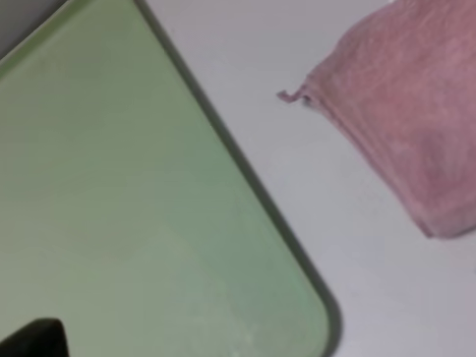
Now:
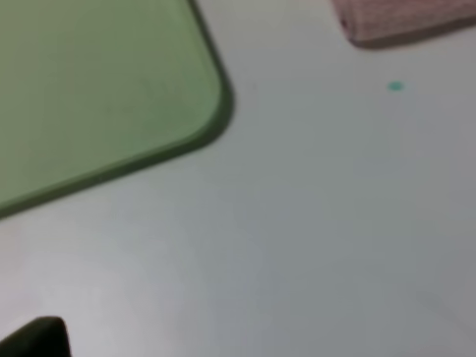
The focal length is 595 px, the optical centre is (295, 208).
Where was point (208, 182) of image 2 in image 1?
out of view
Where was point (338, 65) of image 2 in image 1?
[427, 260]
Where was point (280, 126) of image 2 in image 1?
[388, 330]
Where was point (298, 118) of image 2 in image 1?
[402, 320]
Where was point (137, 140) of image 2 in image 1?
out of view
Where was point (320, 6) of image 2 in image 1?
[396, 205]
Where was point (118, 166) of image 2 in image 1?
out of view
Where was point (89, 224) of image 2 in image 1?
out of view
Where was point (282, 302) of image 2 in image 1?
out of view
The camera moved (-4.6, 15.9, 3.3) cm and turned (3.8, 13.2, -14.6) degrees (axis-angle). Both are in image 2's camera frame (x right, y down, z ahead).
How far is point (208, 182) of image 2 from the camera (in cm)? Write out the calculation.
Match in image 1: out of view, so can't triangulate
Depth by eye ≈ 35.3 cm
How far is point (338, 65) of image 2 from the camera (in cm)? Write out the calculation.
Match in image 1: (427, 260)
Lens distortion: small
Without the rotation = (427, 260) rotated by (-3.8, -13.2, 14.6) degrees = (268, 312)
Parallax in y = 312 − 65 = 247 px
Pixels from centre = 312 − 208 = 104 px
Depth = (focal length × move down − pixels from centre × move ahead) ÷ parallax = (595 × 15.9 − 104 × 3.3) ÷ 247 = (9460.5 − 343.2) ÷ 247 = 9117.3 ÷ 247 = 36.9 cm
